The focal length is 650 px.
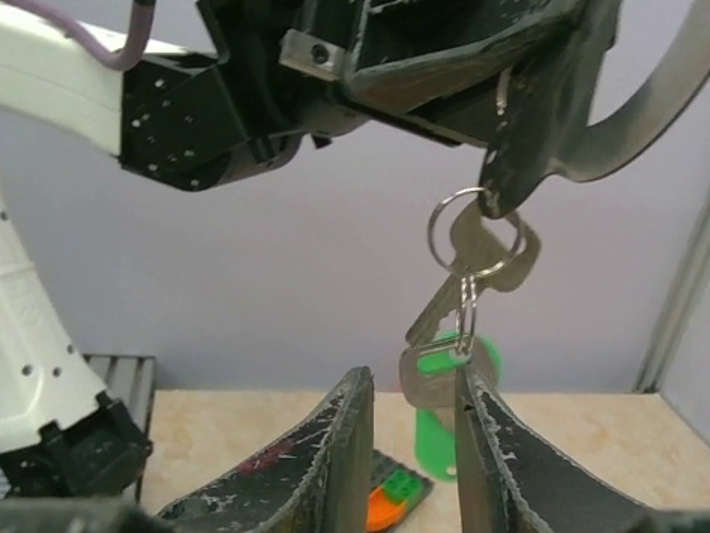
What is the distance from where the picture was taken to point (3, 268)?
17.77 inches

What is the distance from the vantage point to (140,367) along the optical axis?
814mm

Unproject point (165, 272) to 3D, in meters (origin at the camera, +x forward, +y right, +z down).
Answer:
(0.778, -0.214, 0.008)

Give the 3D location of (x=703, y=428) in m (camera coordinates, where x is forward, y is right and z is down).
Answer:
(0.865, 0.498, 0.231)

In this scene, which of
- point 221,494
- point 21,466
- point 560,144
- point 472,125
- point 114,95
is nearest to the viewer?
point 221,494

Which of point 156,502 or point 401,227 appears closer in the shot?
point 156,502

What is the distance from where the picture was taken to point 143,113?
12.59 inches

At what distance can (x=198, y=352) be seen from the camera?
0.828 meters

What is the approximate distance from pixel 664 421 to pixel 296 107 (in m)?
0.784

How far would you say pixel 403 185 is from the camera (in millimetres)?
781

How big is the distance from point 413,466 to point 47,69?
1.727 ft

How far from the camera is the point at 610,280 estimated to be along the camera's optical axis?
0.895 meters

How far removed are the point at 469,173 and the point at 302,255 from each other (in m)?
0.226

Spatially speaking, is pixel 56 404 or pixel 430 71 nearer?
pixel 430 71

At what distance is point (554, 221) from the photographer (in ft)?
2.749

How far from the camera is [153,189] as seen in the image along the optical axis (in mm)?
735

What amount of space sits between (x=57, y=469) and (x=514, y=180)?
1.353 ft

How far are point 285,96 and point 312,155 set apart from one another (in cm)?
44.5

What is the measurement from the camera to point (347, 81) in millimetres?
197

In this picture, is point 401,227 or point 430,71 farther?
point 401,227

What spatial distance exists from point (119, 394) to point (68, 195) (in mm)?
222

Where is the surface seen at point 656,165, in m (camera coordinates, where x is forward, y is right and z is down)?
(0.828, 0.403, -0.135)

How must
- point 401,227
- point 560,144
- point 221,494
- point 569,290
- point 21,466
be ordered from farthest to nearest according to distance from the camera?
point 569,290 > point 401,227 > point 21,466 > point 560,144 > point 221,494
